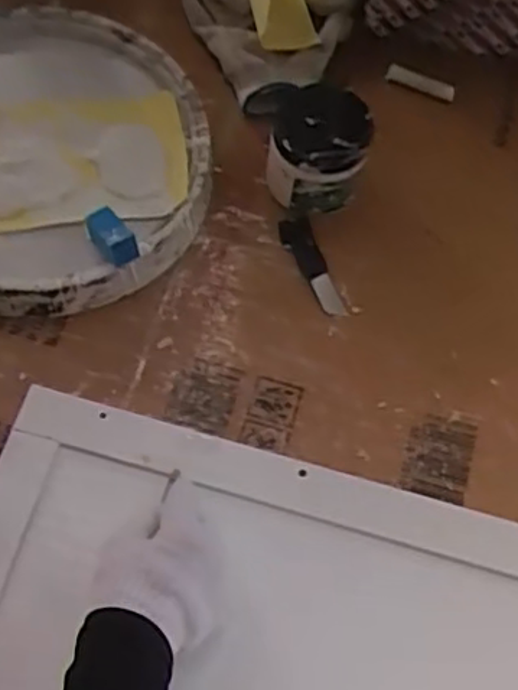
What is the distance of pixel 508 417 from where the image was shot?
0.650 m

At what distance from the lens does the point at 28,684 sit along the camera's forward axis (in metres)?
0.536

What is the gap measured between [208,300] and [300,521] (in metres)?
0.204

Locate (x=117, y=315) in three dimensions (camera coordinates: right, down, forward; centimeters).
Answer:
(-11.8, -2.5, 68.5)

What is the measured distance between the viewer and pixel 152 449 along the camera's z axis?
61.8cm

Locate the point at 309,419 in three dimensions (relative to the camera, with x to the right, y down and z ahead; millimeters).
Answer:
(40, 59, 650)

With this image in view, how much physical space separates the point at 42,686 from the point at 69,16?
62.6 cm

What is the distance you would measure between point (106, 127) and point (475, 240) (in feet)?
1.123

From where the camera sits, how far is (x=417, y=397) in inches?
25.56

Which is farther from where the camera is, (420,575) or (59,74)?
(59,74)

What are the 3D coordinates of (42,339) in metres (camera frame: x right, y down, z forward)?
(-0.178, -0.004, 0.671)

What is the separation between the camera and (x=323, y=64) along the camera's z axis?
77.3 centimetres

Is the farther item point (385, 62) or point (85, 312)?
point (385, 62)

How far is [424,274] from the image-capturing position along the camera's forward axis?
27.59 inches

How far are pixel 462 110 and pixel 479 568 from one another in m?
0.417

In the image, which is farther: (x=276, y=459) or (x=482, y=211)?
(x=482, y=211)

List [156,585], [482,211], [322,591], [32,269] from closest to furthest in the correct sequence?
[156,585] → [322,591] → [32,269] → [482,211]

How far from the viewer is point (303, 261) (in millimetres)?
703

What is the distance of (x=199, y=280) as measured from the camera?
0.697 metres

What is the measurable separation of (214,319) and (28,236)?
0.170 meters

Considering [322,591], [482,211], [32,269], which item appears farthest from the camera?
[482,211]

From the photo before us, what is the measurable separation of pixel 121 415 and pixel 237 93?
1.085 feet

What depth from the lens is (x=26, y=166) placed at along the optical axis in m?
0.741
